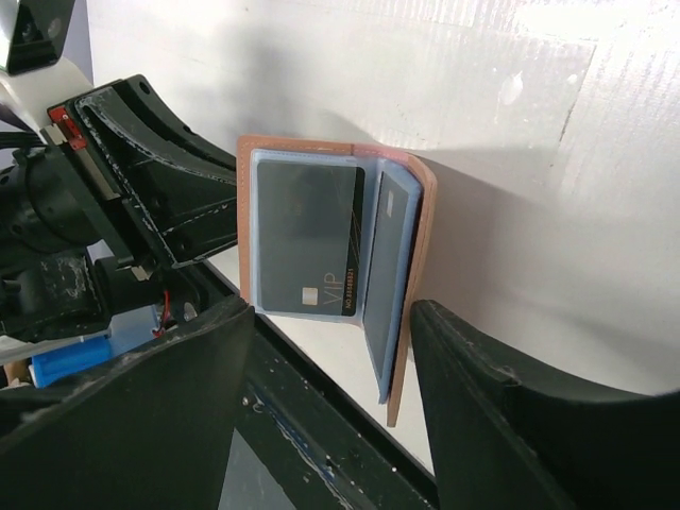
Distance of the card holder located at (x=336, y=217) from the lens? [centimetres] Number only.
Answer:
17.1
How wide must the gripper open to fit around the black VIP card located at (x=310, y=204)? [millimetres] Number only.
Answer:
42
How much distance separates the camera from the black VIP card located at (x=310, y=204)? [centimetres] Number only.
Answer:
16.8
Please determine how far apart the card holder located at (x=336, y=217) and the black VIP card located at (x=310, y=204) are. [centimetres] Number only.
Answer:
1.2
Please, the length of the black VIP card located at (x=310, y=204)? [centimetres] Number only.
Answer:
6.6
